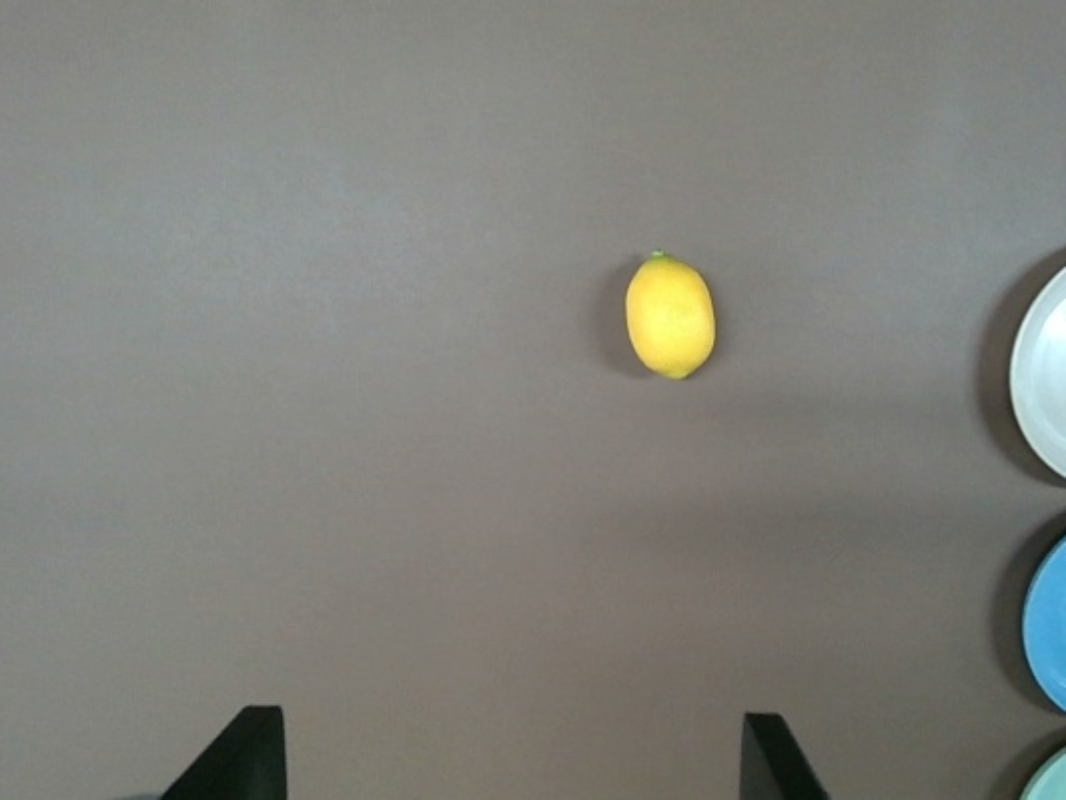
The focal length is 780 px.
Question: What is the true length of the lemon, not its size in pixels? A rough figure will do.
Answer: I'd guess 85 millimetres.

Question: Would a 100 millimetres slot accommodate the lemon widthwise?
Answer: Yep

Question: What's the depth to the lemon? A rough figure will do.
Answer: 541 millimetres from the camera.

